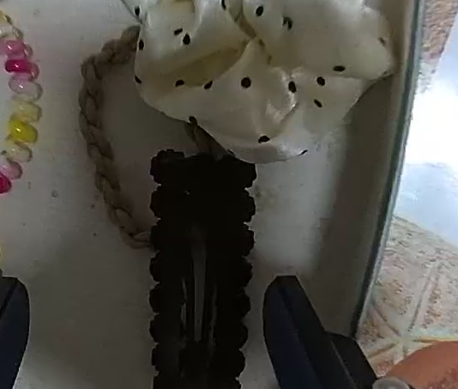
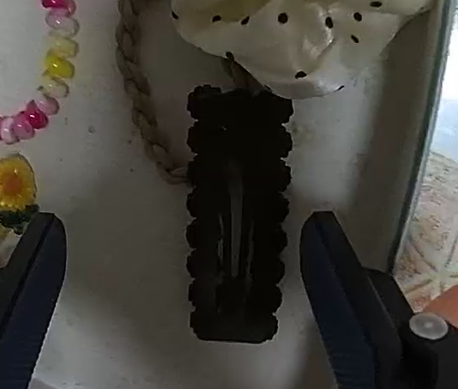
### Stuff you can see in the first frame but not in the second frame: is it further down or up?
up

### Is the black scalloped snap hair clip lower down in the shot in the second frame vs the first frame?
no

